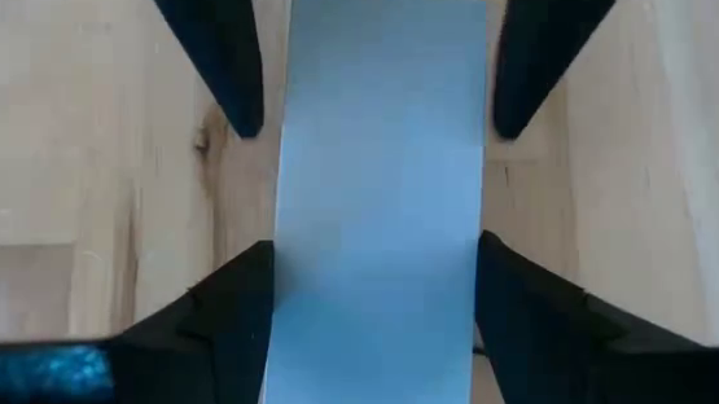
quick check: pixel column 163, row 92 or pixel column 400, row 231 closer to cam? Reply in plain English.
Going with pixel column 400, row 231.
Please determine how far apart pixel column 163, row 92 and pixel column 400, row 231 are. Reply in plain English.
About 9.9 centimeters.
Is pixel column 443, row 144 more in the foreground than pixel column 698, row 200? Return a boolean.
True
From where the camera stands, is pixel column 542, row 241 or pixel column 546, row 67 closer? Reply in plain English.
I'd say pixel column 546, row 67.
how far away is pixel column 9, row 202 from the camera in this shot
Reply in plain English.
13.5 centimeters from the camera.
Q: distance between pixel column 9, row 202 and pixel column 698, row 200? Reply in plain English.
Approximately 22.0 centimeters.
